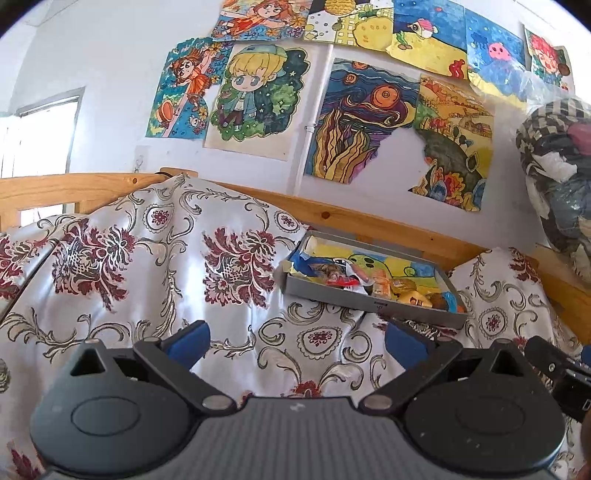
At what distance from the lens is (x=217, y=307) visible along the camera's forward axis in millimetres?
399

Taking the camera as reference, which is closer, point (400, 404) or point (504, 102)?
point (400, 404)

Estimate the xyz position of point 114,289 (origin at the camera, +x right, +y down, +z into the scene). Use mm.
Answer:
(-258, 46, 321)

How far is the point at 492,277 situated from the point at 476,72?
624mm

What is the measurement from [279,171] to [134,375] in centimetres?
72.2

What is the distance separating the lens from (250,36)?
64.6 centimetres

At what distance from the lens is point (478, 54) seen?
0.550 meters

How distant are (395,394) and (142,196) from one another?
0.551 meters

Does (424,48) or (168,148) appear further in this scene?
(168,148)

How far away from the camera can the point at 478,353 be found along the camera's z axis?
79 millimetres

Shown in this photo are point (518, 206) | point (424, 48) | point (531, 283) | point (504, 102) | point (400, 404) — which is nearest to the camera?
point (400, 404)

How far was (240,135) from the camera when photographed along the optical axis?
0.733m

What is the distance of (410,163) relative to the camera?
68.8 centimetres

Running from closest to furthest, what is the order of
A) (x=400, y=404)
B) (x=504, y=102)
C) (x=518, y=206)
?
(x=400, y=404) < (x=504, y=102) < (x=518, y=206)

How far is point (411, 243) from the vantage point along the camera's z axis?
0.671 metres

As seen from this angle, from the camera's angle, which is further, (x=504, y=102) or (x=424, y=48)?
(x=424, y=48)

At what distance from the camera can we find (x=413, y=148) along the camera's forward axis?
677 millimetres

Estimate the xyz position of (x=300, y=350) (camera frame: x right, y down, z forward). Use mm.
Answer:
(3, 137, 382)

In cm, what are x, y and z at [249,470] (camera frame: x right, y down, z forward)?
(-0.9, 3.9, 3.8)

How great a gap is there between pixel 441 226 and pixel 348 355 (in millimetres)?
534

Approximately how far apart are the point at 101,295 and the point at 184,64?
2.711 ft

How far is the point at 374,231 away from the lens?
0.680 m

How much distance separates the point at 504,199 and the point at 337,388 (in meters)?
0.760
